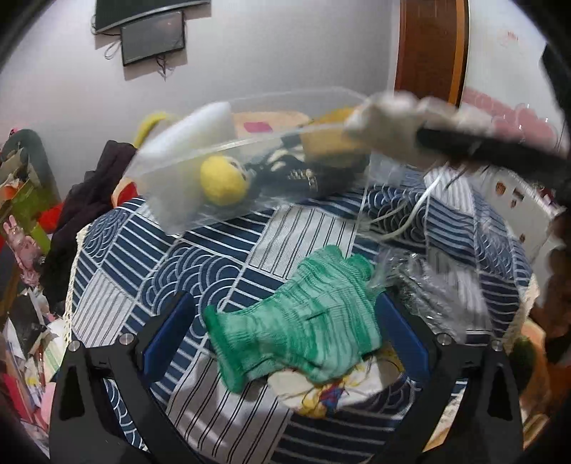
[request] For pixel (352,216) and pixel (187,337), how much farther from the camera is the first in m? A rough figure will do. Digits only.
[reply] 0.06
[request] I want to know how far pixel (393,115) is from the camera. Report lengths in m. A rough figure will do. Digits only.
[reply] 0.10
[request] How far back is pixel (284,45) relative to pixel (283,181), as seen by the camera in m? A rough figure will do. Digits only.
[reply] 0.95
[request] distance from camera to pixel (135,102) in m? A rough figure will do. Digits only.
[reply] 0.95
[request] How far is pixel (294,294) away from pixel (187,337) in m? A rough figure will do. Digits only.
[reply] 0.09
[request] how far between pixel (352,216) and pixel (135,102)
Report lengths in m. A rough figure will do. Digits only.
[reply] 1.47
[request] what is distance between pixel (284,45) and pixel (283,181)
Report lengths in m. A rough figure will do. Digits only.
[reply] 1.57
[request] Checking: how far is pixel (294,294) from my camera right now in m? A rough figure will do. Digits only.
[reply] 0.12
